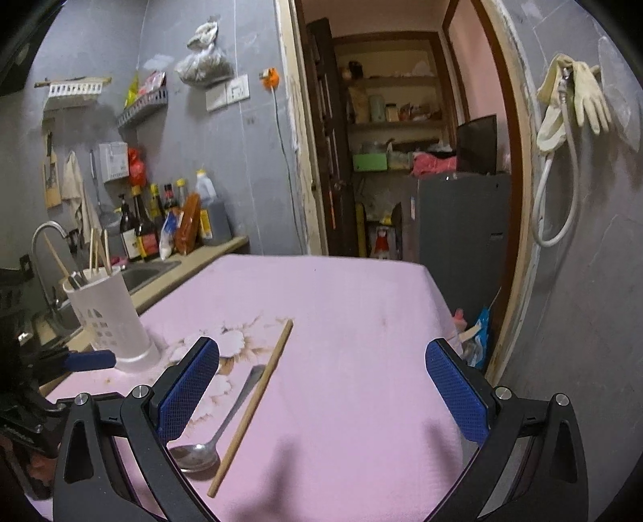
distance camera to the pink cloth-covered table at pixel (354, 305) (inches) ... 13.3
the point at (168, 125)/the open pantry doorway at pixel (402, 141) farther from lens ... open pantry doorway at pixel (402, 141)
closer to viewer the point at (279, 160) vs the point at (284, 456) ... point at (284, 456)
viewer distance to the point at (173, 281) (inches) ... 20.1
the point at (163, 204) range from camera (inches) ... 32.8
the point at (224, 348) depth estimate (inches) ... 10.9
